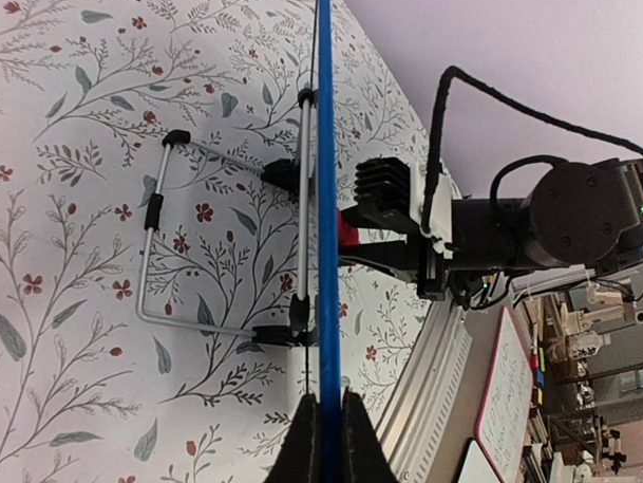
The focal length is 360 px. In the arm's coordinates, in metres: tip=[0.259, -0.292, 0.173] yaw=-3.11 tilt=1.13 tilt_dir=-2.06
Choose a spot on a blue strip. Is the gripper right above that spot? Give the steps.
Blue strip: pixel (328, 295)
Going straight down, the gripper lands at: (143, 384)
Error right in the picture ≈ -0.008 m (measured in the arm's xy plane; from this camera angle, the point appears right of the landing spot)
Error up in the picture ≈ 0.030 m
Picture right, in the arm's axes = (cos(yaw), sin(yaw)) = (cos(-3.11), sin(-3.11)) = (-1.000, -0.032)
Picture up, in the arm's axes = (-sin(yaw), cos(yaw)) = (0.032, -1.000)
Move = error right * picture right + error up * picture up = -0.008 * (-1.000, -0.032) + 0.030 * (0.032, -1.000) = (0.009, -0.030) m
New position = tip + move = (0.259, -0.292) + (0.009, -0.030) = (0.268, -0.322) m
Distance to move = sqrt(0.009^2 + (-0.030)^2) = 0.031 m
Lined up (within 0.02 m)? 0.031 >= 0.02, so no
